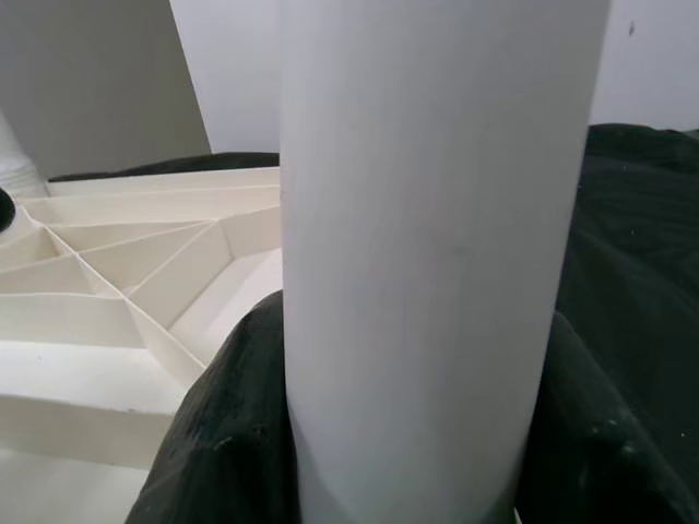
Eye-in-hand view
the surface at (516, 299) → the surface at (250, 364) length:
4 cm
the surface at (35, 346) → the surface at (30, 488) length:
12 cm
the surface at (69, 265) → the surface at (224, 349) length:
32 cm
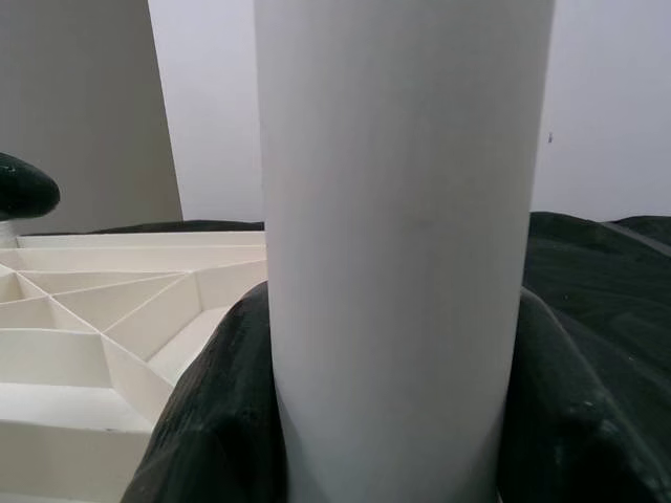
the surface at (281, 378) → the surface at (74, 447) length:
19 cm
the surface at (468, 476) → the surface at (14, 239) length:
59 cm
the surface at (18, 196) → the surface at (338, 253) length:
14 cm
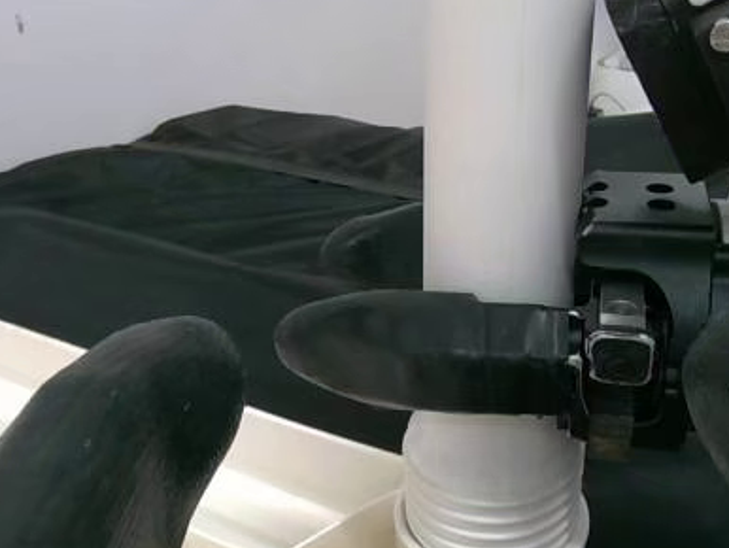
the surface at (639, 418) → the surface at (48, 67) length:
53 cm
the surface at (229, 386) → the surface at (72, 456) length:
3 cm
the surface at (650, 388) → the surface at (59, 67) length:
53 cm
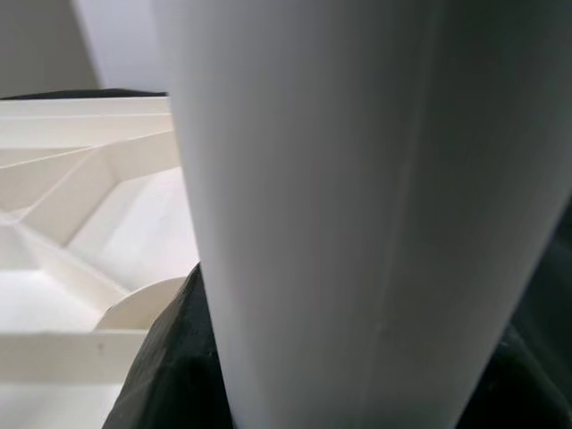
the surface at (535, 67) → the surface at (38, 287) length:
28 cm
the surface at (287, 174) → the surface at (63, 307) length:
23 cm
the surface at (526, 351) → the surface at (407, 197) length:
4 cm
